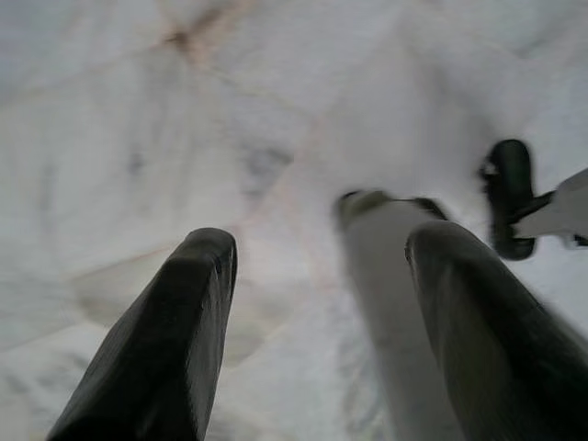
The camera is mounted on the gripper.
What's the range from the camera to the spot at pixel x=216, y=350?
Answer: approx. 7.8 cm
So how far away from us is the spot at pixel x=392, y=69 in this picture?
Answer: approx. 57.9 cm
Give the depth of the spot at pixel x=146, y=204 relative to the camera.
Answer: approx. 64.9 cm
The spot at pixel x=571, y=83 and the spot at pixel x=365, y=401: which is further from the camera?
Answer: the spot at pixel x=365, y=401
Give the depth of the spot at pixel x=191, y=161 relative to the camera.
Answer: approx. 62.3 cm
